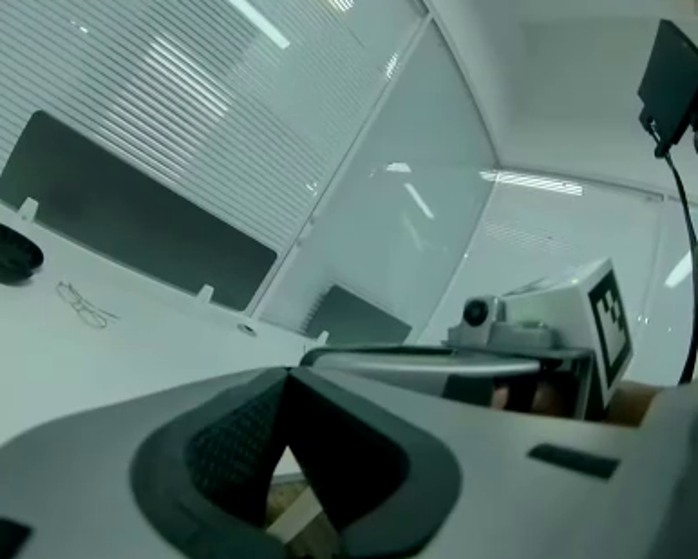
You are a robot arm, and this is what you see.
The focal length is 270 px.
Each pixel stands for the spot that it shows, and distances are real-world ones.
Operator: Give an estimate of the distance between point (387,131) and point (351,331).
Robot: about 0.883 metres
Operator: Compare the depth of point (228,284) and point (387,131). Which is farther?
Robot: point (387,131)
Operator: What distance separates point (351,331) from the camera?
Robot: about 1.271 metres
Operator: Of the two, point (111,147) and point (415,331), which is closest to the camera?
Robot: point (111,147)
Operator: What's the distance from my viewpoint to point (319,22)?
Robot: about 0.683 metres
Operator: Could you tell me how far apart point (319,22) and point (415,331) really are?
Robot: about 1.653 metres
